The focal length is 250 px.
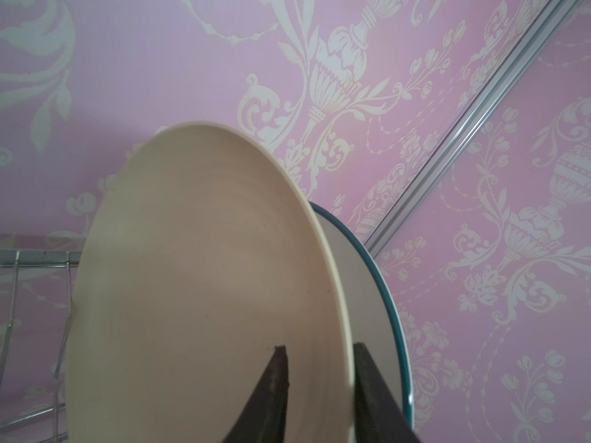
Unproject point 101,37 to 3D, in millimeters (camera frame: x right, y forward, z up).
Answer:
(-122, 168, 109)

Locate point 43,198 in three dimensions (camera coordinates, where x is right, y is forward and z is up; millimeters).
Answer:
(-188, 206, 16)

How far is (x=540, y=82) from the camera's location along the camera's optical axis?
1.291 ft

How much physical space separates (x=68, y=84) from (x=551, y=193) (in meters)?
0.608

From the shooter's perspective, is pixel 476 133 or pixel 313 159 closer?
pixel 313 159

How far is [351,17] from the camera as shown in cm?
23.6

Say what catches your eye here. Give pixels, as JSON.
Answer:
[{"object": "dark-rimmed white plate", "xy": [373, 276]}]

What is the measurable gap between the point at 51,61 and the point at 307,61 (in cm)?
18.7

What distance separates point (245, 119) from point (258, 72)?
0.135 ft

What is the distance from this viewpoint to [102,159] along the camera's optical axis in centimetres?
20.9

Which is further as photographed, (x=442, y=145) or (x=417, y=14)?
(x=442, y=145)

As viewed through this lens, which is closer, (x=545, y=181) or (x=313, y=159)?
(x=313, y=159)

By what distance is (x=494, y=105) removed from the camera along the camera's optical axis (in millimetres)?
428

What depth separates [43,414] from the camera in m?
0.340

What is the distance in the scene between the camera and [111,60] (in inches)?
6.95

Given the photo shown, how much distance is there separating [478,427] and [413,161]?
45.9 cm

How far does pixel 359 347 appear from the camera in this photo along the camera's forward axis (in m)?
0.089

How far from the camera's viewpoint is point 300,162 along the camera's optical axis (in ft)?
1.038
